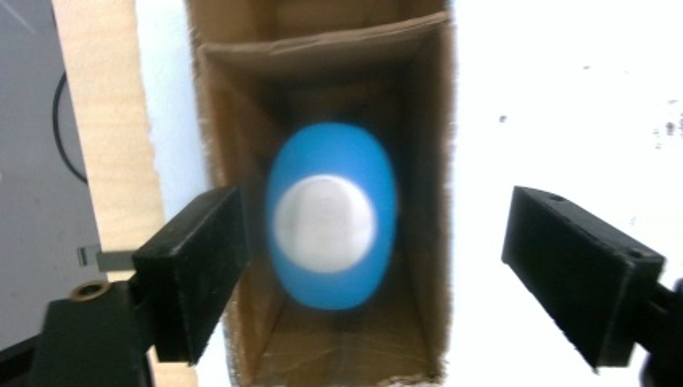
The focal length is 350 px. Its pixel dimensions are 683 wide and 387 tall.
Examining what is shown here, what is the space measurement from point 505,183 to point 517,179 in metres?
0.011

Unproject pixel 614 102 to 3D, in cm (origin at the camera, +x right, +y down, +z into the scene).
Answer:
(22.2, -7.4, 28.2)

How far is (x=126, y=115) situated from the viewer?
1.071 feet

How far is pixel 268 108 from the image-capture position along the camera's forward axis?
22.7 cm

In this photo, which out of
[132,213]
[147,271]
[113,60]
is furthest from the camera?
[132,213]

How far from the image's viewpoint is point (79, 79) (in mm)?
325

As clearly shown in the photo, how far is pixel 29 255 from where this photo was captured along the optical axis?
107.5cm

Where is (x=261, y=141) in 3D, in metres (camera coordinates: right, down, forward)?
(-0.048, -0.032, 0.209)

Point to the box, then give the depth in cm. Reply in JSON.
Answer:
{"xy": [322, 104], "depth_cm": 29.5}

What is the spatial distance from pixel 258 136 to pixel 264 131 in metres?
0.017

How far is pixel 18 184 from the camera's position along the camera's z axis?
1038mm

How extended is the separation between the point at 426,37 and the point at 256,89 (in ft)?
0.338

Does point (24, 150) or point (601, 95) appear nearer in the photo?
point (601, 95)

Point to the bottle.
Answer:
[332, 231]

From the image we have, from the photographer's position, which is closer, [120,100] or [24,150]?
[120,100]

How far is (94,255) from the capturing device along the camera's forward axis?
1.222ft

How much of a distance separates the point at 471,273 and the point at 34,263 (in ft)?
4.349

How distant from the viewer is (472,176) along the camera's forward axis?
0.976 ft

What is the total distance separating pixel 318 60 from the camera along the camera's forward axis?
16.3 centimetres
